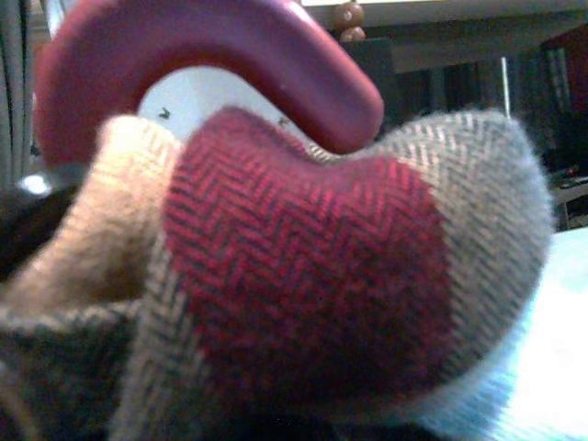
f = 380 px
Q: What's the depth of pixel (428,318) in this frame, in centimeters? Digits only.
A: 6.2
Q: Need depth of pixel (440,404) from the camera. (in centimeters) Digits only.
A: 7.0
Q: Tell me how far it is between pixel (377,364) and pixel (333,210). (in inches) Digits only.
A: 1.1
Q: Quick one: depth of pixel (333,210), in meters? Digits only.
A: 0.055
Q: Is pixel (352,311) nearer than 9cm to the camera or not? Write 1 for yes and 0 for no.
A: 1
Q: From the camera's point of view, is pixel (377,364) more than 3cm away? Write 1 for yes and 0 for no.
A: 1
